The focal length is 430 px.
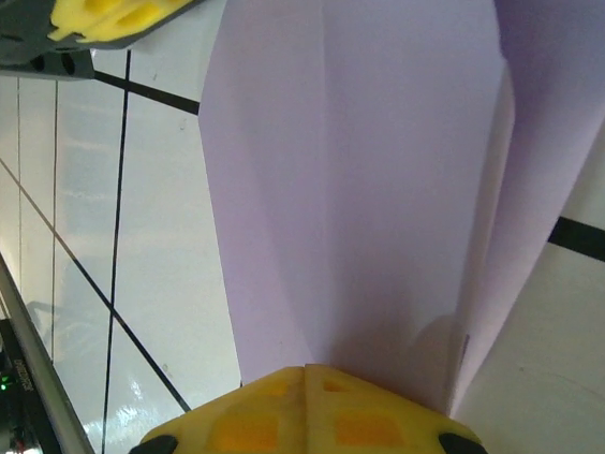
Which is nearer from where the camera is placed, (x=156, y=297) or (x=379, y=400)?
(x=379, y=400)

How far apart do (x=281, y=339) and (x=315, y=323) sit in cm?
1.4

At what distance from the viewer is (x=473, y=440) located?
0.061 meters

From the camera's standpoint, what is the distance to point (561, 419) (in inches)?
2.42

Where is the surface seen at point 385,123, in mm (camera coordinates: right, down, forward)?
(15, -19, 77)

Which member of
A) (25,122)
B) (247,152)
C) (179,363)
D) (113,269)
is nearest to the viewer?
(247,152)

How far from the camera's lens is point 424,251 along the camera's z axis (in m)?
0.074

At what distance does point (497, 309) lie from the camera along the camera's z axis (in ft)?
0.219

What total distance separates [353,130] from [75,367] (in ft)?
0.801

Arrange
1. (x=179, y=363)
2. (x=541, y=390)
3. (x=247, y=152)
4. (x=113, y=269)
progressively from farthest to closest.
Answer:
(x=113, y=269) > (x=179, y=363) > (x=247, y=152) > (x=541, y=390)

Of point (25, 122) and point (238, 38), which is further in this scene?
point (25, 122)

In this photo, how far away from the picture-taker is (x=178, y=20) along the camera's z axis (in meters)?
0.132

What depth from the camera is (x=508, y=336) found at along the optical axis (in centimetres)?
6.6

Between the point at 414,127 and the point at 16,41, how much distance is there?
7.4cm

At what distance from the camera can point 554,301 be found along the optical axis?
2.41 inches

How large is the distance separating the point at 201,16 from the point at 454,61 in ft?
0.276

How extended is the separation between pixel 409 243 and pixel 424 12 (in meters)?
0.039

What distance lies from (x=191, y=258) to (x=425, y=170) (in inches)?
3.48

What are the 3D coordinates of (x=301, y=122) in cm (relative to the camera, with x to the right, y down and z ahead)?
(0.0, -2.3, 9.4)

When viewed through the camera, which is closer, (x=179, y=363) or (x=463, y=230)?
(x=463, y=230)

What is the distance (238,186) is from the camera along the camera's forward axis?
0.372 feet

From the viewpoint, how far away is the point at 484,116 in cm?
6.5

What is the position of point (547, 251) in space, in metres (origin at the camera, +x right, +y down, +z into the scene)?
(0.035, 0.004, 0.061)
